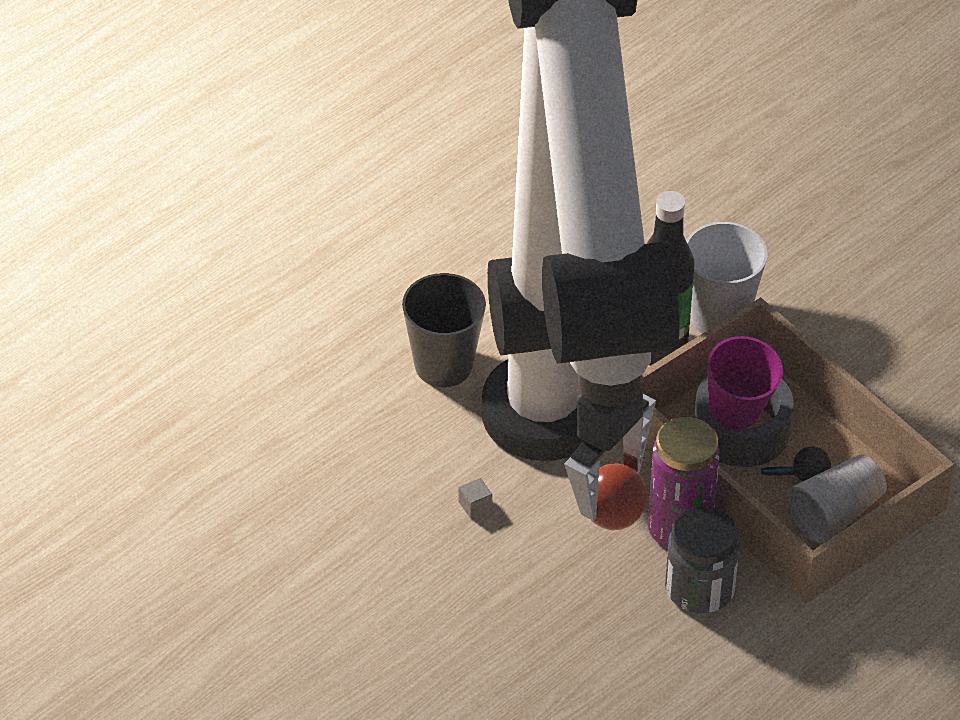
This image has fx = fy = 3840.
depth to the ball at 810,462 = 404 centimeters
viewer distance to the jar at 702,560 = 389 centimeters
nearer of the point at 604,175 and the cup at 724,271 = the point at 604,175
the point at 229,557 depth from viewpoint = 400 centimeters
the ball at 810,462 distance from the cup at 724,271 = 29 centimeters
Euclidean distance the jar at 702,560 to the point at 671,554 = 4 centimeters
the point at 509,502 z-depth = 406 centimeters
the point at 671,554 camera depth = 392 centimeters
